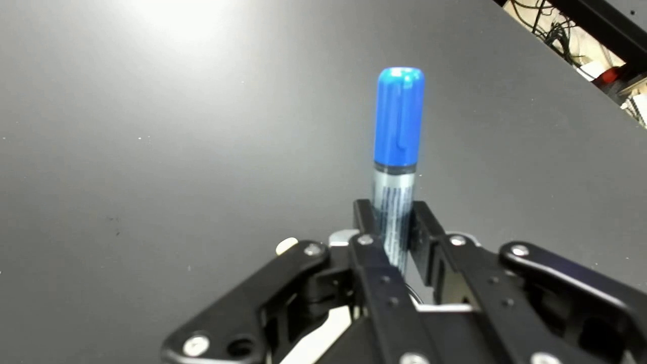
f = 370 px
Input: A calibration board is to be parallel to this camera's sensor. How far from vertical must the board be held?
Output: 75°
